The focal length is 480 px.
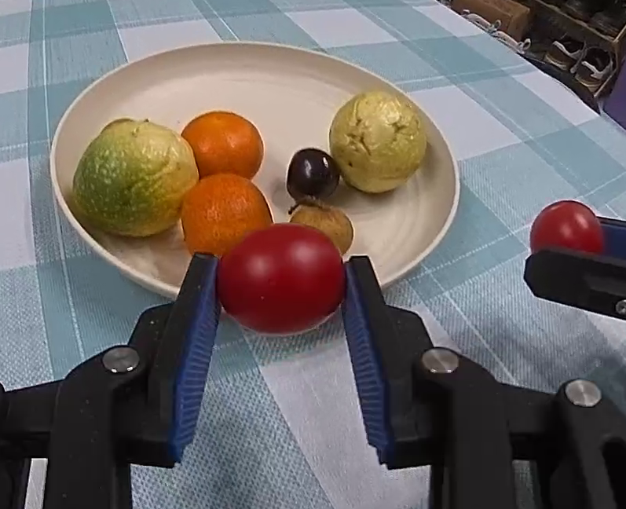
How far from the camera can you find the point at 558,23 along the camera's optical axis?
1.492 metres

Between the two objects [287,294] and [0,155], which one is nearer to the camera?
[287,294]

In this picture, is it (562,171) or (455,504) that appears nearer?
(455,504)

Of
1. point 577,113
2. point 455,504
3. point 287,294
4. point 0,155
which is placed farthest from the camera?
point 577,113

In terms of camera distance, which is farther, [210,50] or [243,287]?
[210,50]

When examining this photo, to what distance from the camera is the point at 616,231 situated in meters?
0.160

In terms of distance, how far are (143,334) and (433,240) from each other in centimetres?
13.2

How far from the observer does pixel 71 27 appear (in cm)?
33.0

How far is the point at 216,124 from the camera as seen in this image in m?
0.210

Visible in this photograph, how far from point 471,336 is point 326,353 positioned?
6.4 cm

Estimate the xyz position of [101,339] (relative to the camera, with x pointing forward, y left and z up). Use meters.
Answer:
(0.172, 0.079, -0.036)

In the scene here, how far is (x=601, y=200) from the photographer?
0.277 meters

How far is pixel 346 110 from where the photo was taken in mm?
218

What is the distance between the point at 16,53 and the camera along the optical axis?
29.4cm

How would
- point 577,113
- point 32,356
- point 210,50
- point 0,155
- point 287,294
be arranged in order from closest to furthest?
point 287,294
point 32,356
point 0,155
point 210,50
point 577,113

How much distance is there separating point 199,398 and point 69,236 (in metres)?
0.143

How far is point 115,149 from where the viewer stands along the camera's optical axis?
171 mm

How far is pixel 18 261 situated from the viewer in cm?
18.5

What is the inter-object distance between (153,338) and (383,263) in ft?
0.445

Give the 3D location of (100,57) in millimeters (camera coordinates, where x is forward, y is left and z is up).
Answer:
(303, 154, 137)

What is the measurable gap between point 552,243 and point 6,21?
43.4 cm

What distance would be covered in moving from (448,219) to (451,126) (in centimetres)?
13.0

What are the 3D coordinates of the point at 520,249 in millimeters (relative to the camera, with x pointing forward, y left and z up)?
(238, -108, -1)
